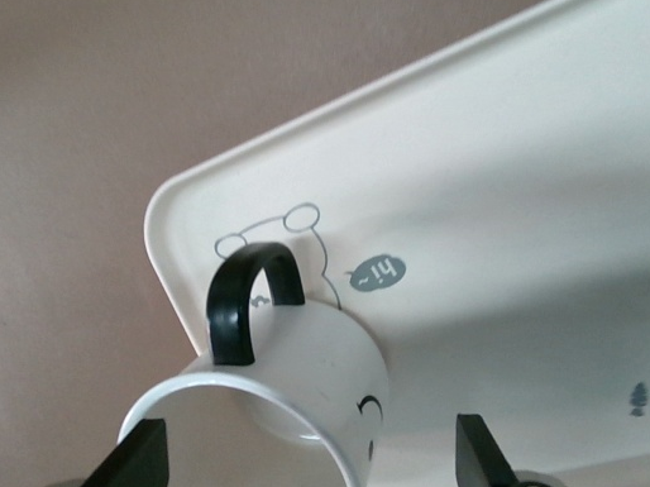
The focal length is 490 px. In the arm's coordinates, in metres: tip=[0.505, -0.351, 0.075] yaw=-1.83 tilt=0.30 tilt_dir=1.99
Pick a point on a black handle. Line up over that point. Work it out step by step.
Black handle: at (242, 300)
Where the gripper would land: (329, 394)
Offset right in the image ~ -0.030 m
Offset up in the image ~ 0.039 m
Image right, in the arm's axes = (cos(yaw), sin(yaw)) = (cos(-1.83), sin(-1.83)) = (-0.256, -0.967)
Image up, in the arm's axes = (-sin(yaw), cos(yaw)) = (0.967, -0.256)
Move = offset right * image right + offset up * image up = -0.030 * (-0.256, -0.967) + 0.039 * (0.967, -0.256) = (0.045, 0.019) m
New position = tip + move = (0.505, -0.351) + (0.045, 0.019) = (0.550, -0.332) m
Distance to move = sqrt(0.045**2 + 0.019**2) = 0.049 m
Lined up already (within 0.02 m)? 0.049 >= 0.02, so no
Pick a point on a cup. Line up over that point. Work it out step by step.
Cup: at (315, 358)
Where the gripper would land: (329, 394)
Offset right in the image ~ -0.008 m
Offset up in the image ~ 0.010 m
Image right, in the arm's axes = (cos(yaw), sin(yaw)) = (cos(-1.83), sin(-1.83)) = (-0.256, -0.967)
Image up, in the arm's axes = (-sin(yaw), cos(yaw)) = (0.967, -0.256)
Move = offset right * image right + offset up * image up = -0.008 * (-0.256, -0.967) + 0.010 * (0.967, -0.256) = (0.012, 0.005) m
New position = tip + move = (0.505, -0.351) + (0.012, 0.005) = (0.517, -0.346) m
Distance to move = sqrt(0.012**2 + 0.005**2) = 0.013 m
Lined up already (within 0.02 m)? 0.013 < 0.02, so yes
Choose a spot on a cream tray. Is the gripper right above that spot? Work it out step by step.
Cream tray: at (544, 172)
Where the gripper would land: (329, 394)
Offset right in the image ~ 0.077 m
Offset up in the image ~ 0.075 m
Image right, in the arm's axes = (cos(yaw), sin(yaw)) = (cos(-1.83), sin(-1.83)) = (-0.256, -0.967)
Image up, in the arm's axes = (-sin(yaw), cos(yaw)) = (0.967, -0.256)
Move = offset right * image right + offset up * image up = 0.077 * (-0.256, -0.967) + 0.075 * (0.967, -0.256) = (0.053, -0.094) m
New position = tip + move = (0.505, -0.351) + (0.053, -0.094) = (0.558, -0.445) m
Distance to move = sqrt(0.053**2 + (-0.094)**2) = 0.108 m
Lined up (within 0.02 m)? 0.108 >= 0.02, so no
